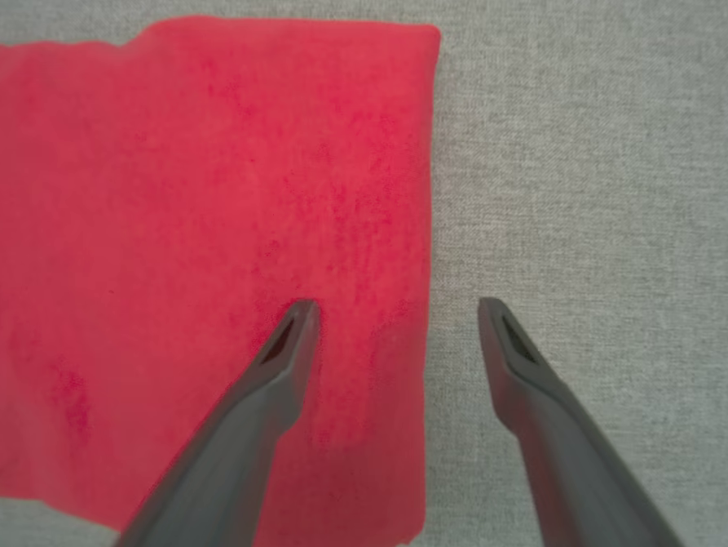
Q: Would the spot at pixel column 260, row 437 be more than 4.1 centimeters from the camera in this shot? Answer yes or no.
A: yes
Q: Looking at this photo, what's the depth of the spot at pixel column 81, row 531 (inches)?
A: roughly 6.1 inches
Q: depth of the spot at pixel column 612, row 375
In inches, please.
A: roughly 5.2 inches
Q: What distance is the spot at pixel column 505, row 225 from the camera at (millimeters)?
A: roughly 135 millimeters
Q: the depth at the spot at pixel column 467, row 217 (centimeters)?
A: roughly 13.6 centimeters
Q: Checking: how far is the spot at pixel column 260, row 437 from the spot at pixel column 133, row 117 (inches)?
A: roughly 3.6 inches
